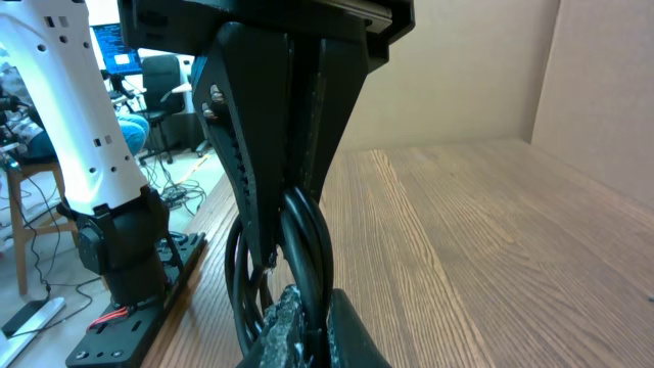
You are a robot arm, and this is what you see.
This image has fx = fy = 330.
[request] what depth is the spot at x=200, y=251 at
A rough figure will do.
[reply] 531 millimeters
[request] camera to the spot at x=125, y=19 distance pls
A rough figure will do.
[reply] 107 millimeters
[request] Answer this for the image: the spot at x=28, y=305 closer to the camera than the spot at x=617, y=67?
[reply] no
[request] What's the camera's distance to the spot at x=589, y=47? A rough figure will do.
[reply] 663 millimeters
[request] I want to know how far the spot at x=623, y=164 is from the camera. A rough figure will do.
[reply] 591 millimeters
